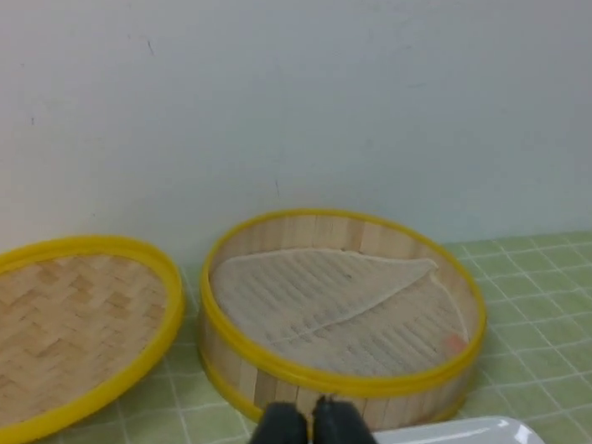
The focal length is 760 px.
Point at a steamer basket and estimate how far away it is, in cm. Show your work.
Position in the image: (257, 377)
Edges: (202, 307), (484, 331)
Span in pixels = √((484 - 202)² + (331 - 307)²) = 283 px
Real span ≈ 24.3 cm
Distance = focal length · real span / span in pixels = 760 · 24.3 / 283 = 65.3 cm
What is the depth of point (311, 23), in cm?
67.8
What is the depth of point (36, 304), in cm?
67.8
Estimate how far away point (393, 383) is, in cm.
58.0
